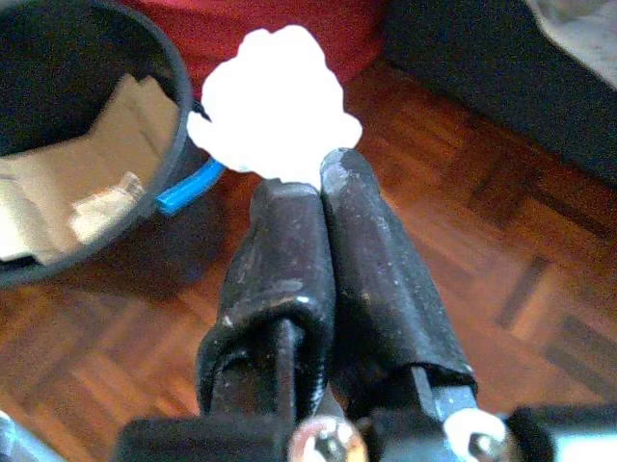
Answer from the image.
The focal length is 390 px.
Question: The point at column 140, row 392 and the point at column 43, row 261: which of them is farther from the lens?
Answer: the point at column 140, row 392

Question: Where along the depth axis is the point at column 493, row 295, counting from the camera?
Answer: approx. 55.4cm

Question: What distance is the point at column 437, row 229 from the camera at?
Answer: approx. 59.2cm

